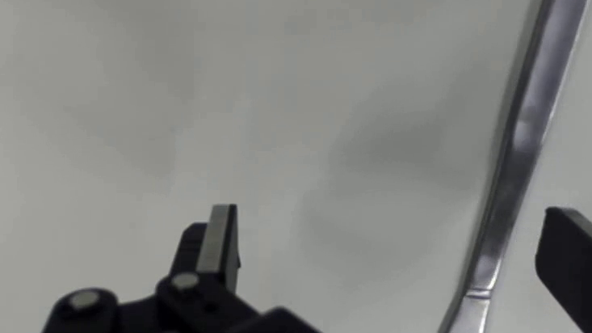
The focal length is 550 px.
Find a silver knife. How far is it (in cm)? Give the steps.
Position in the image: (531, 133)
Edge pixels: (501, 139), (539, 151)
Span in pixels = sqrt((539 - 501)^2 + (151 - 139)^2) = 40 px
Real span ≈ 1.2 cm
Distance from the camera = focal length * real span / span in pixels = 550 * 1.2 / 40 = 16.5 cm
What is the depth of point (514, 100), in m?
0.163
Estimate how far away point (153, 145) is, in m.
0.180
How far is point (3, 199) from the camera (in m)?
0.195
